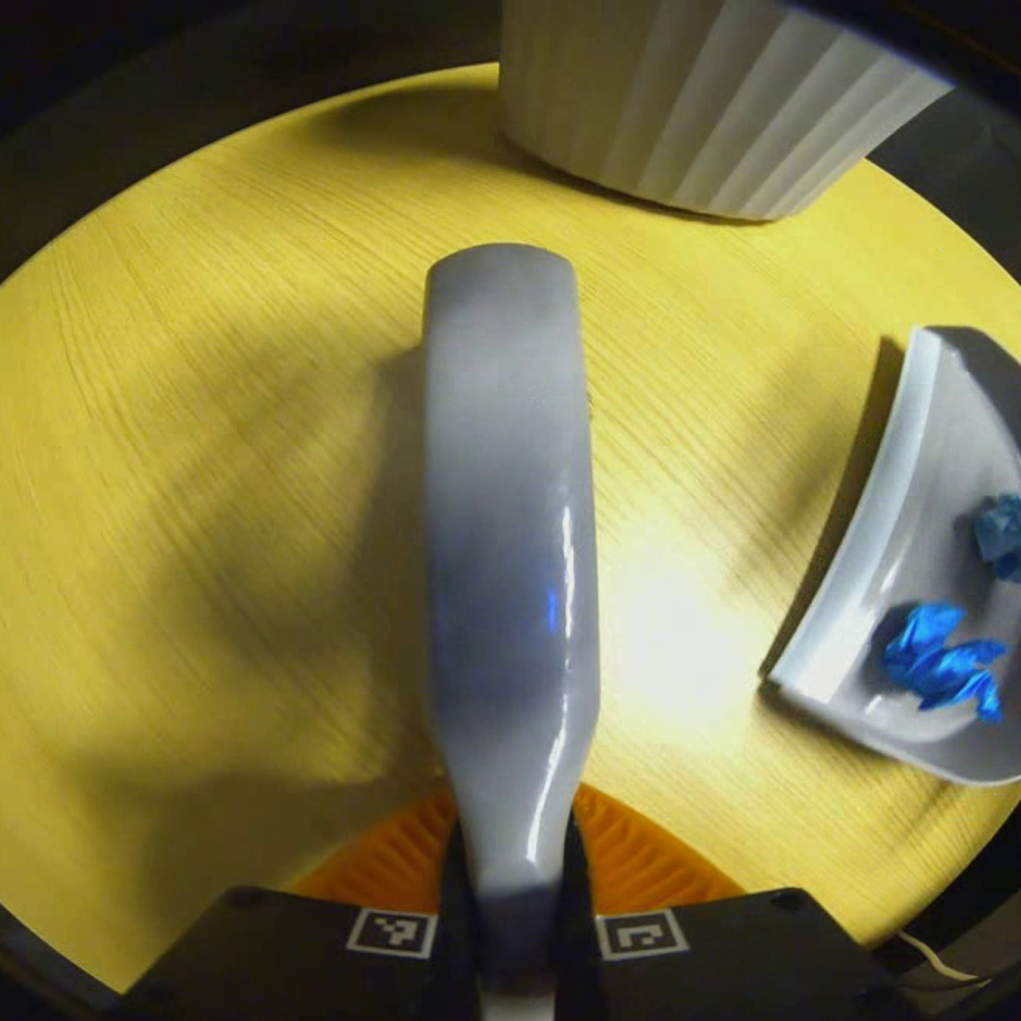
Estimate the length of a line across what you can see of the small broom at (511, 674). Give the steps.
Real span ≈ 3.4 cm
Edge pixels: (427, 676), (599, 673)
Span in the image = √((599 − 427)² + (676 − 673)²) = 172 px
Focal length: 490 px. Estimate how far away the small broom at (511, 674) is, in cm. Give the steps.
Distance = focal length × real span / span in the image = 490 × 3.4 / 172 = 9.7 cm
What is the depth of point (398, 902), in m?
0.075
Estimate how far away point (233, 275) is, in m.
0.150
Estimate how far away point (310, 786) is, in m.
0.152
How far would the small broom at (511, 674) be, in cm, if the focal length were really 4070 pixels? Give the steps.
Distance = focal length × real span / span in the image = 4070 × 3.4 / 172 = 80.5 cm
